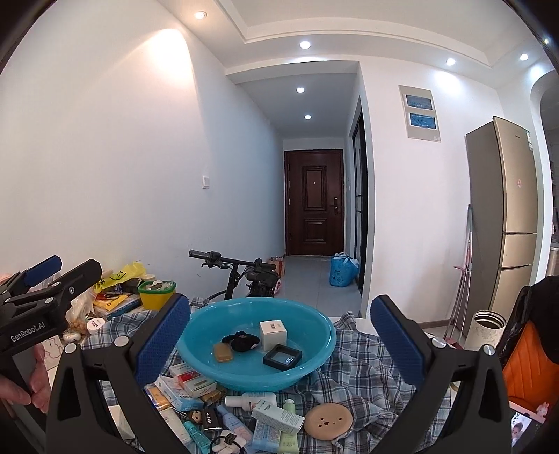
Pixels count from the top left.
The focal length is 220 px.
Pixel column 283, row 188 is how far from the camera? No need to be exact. In this image, the depth of pixel column 283, row 188 is roughly 429 centimeters.
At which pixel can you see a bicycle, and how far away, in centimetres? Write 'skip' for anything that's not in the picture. column 232, row 280, 105 centimeters
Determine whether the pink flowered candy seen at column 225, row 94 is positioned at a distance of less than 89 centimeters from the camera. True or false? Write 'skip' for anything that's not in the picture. skip
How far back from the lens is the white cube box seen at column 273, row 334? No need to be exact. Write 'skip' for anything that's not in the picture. In camera coordinates, the white cube box seen at column 273, row 334 has a depth of 48 centimeters.
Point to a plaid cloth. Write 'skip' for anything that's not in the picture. column 363, row 367
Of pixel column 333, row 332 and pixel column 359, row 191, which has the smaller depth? In the comparison between pixel column 333, row 332 and pixel column 359, row 191, the closer to the camera is pixel column 333, row 332.
